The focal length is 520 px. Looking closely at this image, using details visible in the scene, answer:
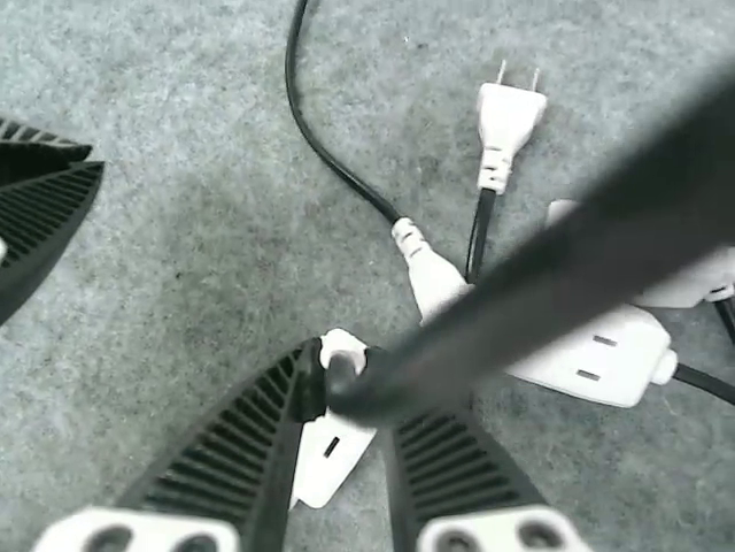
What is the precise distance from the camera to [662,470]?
0.167 meters

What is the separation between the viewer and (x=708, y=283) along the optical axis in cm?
17.1

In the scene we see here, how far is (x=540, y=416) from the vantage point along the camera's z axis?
174 millimetres

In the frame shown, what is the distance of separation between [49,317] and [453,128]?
0.169m

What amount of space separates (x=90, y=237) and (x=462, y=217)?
14.4 centimetres

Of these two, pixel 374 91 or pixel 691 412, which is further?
pixel 374 91

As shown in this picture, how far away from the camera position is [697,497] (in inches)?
6.46

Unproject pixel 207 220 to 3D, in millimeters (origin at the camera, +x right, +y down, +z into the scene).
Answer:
(-60, -20, 201)

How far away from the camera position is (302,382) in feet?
0.377

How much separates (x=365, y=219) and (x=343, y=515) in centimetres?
10.3

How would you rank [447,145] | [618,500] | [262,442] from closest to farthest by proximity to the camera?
[262,442] < [618,500] < [447,145]

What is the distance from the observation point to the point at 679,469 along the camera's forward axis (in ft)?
0.546

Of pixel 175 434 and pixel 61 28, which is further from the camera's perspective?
pixel 61 28

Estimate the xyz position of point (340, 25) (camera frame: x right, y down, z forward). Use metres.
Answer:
(-0.009, -0.099, 0.212)

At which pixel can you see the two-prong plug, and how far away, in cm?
(508, 114), 18.8 cm

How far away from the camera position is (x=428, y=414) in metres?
0.104

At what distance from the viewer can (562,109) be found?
0.195m

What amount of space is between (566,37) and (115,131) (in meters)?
0.182

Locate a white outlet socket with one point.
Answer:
(326,454)
